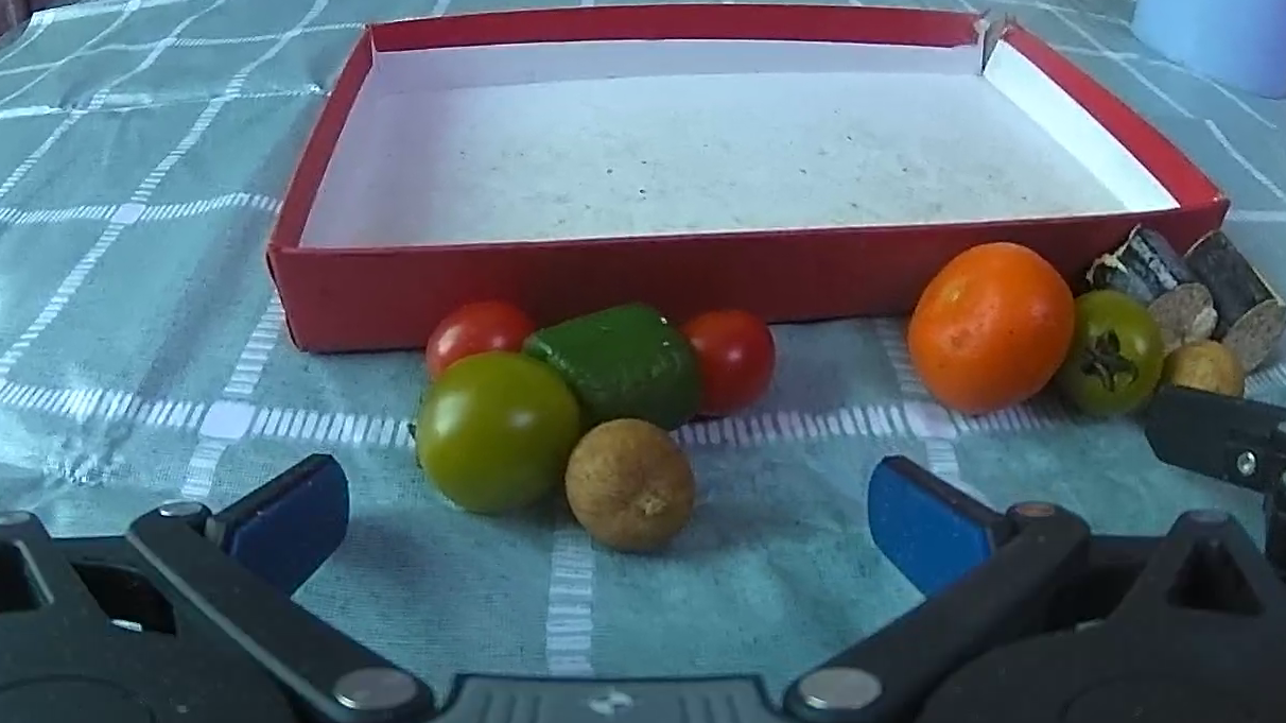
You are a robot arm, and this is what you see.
The small round brown fruit @ <628, 471> is roughly 0.024 m across.
The shallow red cardboard tray @ <769, 160> appears at a camera distance of 0.299 m.
Between the orange fruit @ <993, 323> and the small round brown fruit @ <628, 471>, the one more in the foreground is the small round brown fruit.
The segment joining the cloth @ <33, 309> and the orange fruit @ <993, 323> has a length of 0.291 m.
